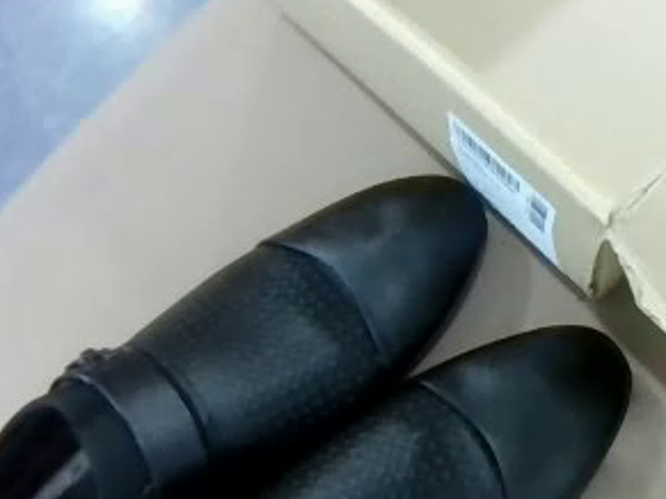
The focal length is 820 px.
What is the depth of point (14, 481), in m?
0.298
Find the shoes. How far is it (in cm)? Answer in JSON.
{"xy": [287, 417], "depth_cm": 30.4}
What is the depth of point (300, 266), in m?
0.324
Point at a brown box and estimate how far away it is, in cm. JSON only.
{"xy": [392, 42], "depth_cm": 25.3}
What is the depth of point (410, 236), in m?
0.324
